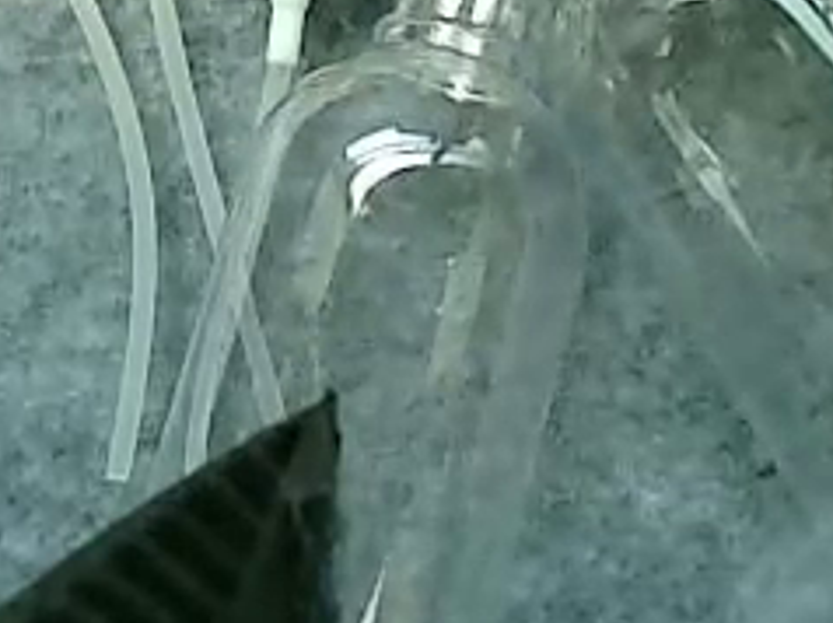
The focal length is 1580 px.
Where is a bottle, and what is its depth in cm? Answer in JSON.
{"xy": [407, 239], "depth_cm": 20.4}
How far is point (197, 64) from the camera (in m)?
0.212
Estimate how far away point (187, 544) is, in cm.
11.5
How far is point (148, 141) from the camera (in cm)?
21.0
